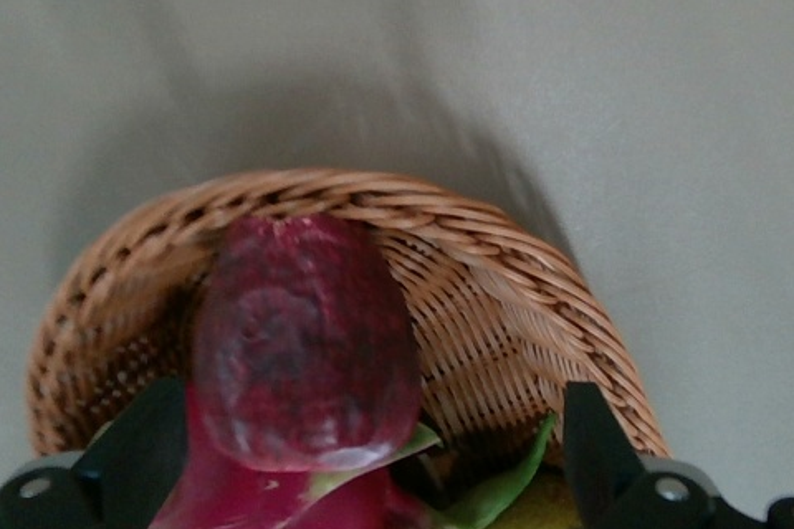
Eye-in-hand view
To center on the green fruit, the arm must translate right.
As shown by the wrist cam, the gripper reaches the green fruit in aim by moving down.
